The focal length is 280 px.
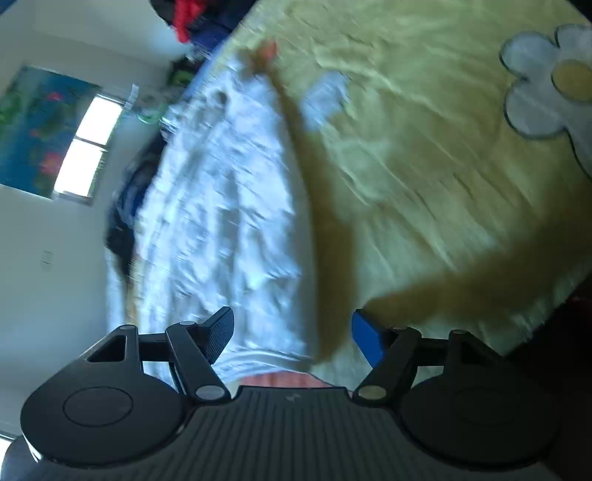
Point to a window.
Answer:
(89, 148)

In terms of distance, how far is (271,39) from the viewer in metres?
0.41

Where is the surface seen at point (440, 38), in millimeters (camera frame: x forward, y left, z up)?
(143, -114, 164)

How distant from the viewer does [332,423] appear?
0.05 meters

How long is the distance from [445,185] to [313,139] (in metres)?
0.14

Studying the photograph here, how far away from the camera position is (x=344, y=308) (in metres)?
0.17

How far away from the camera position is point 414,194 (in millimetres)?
151

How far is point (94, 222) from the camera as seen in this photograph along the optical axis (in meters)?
1.96

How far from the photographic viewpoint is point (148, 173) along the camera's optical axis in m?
0.95

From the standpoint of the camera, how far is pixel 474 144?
0.12 m

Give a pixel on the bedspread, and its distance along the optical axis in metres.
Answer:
[425, 166], 0.147 metres

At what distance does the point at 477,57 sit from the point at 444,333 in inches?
6.99

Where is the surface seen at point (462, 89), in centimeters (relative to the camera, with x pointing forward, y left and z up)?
(12.9, -10.8, 10.2)

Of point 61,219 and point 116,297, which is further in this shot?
point 61,219

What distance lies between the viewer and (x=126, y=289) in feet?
3.56

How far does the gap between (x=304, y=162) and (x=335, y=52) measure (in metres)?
0.14

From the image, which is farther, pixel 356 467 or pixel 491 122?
pixel 491 122

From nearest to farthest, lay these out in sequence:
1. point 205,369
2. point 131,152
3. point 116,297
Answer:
point 205,369 → point 116,297 → point 131,152

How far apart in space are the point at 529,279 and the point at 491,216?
0.04 metres
